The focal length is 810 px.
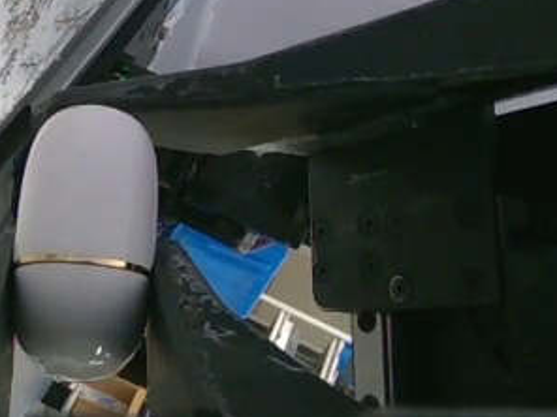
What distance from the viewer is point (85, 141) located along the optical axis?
124 millimetres

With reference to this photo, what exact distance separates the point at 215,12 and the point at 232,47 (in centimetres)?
4.5

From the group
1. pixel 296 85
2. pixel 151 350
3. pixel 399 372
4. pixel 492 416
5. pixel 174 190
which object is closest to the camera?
pixel 492 416

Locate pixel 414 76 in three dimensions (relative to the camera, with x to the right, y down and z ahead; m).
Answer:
(0.024, -0.024, 0.155)

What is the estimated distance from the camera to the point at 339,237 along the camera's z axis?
205mm

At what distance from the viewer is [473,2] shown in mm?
157

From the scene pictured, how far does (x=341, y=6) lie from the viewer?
778 millimetres

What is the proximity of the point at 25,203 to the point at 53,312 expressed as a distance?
18 mm

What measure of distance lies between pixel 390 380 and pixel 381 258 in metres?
0.028

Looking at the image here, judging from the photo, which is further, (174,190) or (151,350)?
(174,190)

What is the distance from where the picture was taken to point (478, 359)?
0.190 meters

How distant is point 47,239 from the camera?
0.384ft

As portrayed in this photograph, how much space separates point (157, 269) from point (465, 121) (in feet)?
0.280

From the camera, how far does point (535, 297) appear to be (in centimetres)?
16.9

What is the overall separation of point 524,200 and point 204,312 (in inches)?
4.01

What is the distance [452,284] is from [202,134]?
0.061 meters

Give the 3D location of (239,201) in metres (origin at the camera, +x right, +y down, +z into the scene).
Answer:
(-0.023, -0.004, 0.456)

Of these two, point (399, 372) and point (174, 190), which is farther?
point (174, 190)

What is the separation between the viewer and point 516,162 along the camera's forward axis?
0.617ft

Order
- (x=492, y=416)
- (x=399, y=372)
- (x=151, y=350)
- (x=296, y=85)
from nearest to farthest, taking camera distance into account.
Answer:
(x=492, y=416)
(x=151, y=350)
(x=296, y=85)
(x=399, y=372)

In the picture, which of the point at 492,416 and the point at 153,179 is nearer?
the point at 492,416

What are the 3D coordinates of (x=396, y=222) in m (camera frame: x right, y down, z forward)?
(0.025, 0.003, 0.194)

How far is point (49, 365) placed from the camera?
0.402 feet
